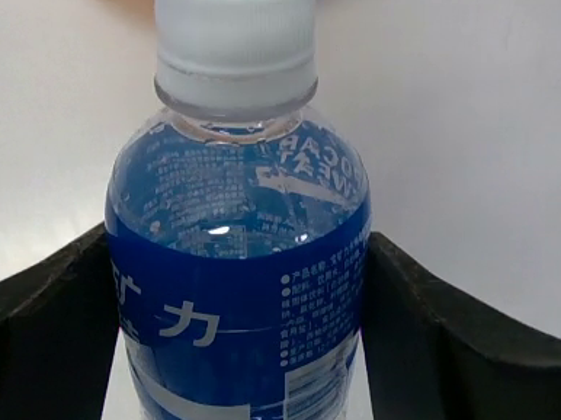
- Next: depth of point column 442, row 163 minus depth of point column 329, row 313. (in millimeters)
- Around 311 mm deeper.
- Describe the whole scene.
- A plastic drink bottle with a white cap and a blue label stands upright in the middle of the view. Dark gripper fingers are on either side of it. The background is a plain, pale grey surface.
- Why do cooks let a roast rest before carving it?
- Resting lets the juices settle back through the meat, so less runs out when it is cut.
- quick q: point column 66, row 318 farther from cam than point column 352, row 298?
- nope
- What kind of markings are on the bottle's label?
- The label has white printed text, including Chinese characters.
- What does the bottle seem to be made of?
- Clear plastic
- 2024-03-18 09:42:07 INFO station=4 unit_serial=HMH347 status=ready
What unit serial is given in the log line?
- The unit serial is HMH347.
